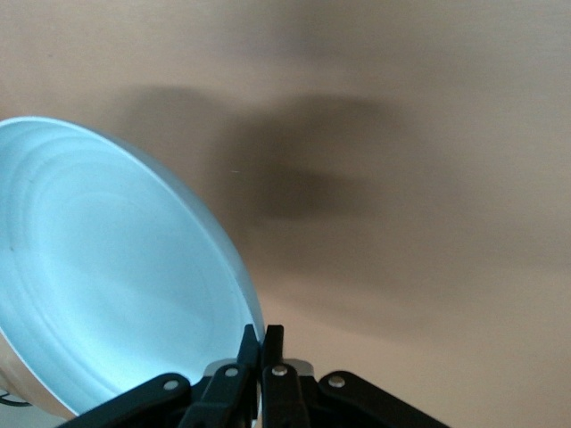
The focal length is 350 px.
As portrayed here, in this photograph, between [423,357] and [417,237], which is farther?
[423,357]

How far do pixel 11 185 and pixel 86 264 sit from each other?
0.188 ft

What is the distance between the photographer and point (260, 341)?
0.143 metres

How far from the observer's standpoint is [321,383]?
0.109 meters

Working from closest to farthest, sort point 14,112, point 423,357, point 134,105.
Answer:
point 134,105
point 423,357
point 14,112

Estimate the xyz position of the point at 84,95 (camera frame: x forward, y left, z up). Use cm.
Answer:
(29.2, 17.4, 10.2)

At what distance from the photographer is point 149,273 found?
0.190 metres

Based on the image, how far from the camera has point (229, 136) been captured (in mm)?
261

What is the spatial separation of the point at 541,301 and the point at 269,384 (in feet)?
0.740

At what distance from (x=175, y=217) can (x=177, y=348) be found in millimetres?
88

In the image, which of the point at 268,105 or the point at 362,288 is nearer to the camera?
the point at 268,105

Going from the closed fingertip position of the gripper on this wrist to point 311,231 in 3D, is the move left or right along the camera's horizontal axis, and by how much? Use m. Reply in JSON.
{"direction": "right", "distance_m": 0.030}

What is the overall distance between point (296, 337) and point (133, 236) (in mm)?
224

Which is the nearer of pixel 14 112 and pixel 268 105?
pixel 268 105

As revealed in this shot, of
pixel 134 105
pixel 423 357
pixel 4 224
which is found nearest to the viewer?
pixel 4 224

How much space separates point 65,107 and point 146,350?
23.2cm

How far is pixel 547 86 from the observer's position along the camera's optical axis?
0.178m

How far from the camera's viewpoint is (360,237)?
265mm

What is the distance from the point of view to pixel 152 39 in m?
0.243

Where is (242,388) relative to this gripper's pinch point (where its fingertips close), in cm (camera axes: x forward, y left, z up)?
(-5.6, 0.4, 0.5)

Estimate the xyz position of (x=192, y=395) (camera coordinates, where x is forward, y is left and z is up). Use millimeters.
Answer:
(111, 31, -58)

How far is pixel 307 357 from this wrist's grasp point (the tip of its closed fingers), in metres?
0.221

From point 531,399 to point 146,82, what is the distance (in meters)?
0.404

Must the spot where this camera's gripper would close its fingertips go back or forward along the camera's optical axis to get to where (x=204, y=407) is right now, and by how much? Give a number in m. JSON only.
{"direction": "back", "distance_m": 0.072}

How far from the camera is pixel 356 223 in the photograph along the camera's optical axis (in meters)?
0.260

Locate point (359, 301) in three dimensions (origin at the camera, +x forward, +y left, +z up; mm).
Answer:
(298, -62, -75)

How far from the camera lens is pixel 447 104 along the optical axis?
0.651 feet
